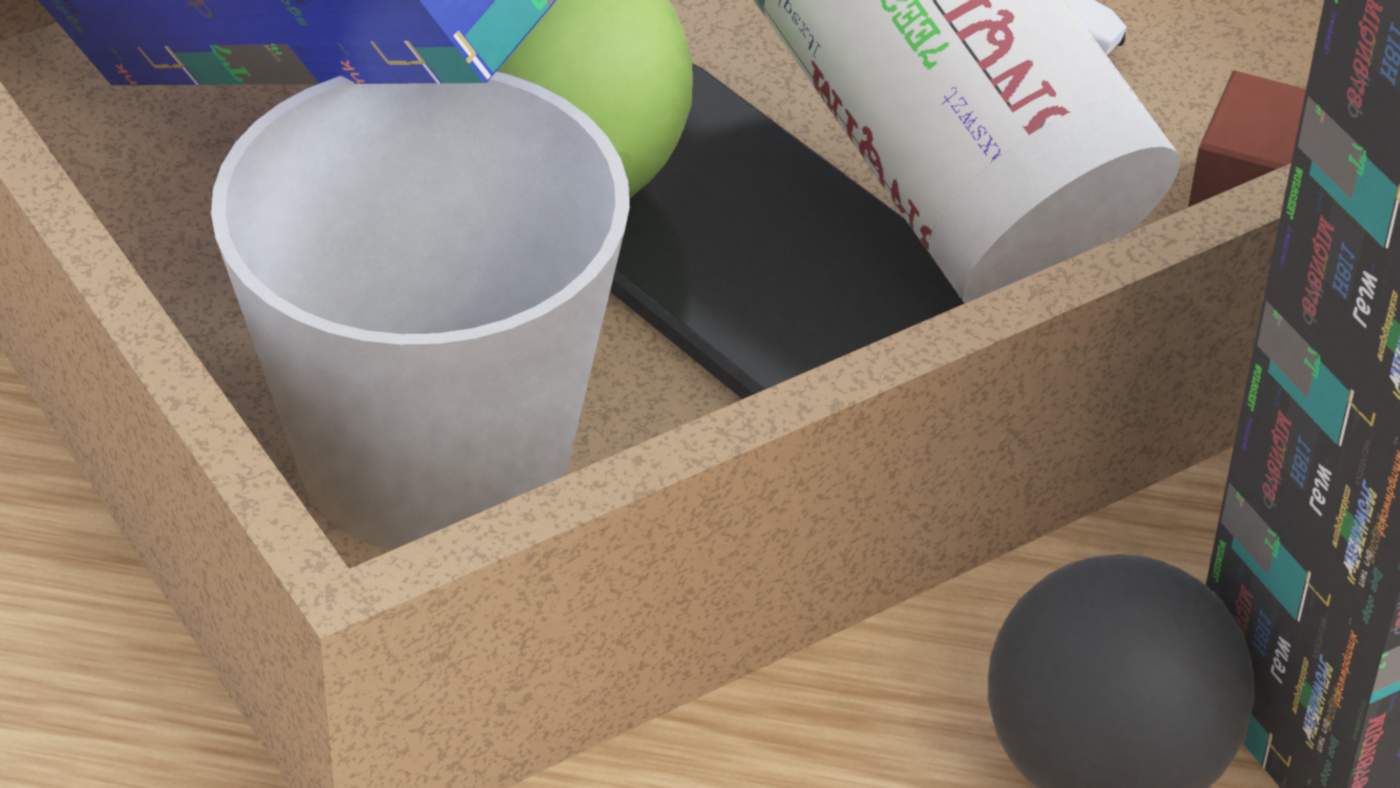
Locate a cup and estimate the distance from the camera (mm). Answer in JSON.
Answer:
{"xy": [423, 257], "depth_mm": 777}

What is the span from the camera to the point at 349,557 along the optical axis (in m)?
0.753

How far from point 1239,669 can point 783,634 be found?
10.7 centimetres

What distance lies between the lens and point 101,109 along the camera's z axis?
861 millimetres

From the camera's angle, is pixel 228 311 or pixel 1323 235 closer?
pixel 1323 235

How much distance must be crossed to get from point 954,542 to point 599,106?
134 millimetres

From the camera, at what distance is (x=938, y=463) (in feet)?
2.371

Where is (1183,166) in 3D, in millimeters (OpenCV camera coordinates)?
(127, -60, 855)

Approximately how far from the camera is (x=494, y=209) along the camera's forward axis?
0.766m

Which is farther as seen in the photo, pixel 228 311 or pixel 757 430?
pixel 228 311

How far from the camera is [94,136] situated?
853mm

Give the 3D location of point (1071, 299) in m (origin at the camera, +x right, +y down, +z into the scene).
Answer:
(0.081, -0.021, 0.714)

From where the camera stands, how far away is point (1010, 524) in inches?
29.74

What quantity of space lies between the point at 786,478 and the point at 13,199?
187 millimetres

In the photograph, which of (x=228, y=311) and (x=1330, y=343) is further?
(x=228, y=311)

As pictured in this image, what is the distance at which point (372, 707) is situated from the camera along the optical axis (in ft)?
2.185

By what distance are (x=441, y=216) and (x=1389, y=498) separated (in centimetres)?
24.6

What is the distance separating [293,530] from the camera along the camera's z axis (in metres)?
0.662
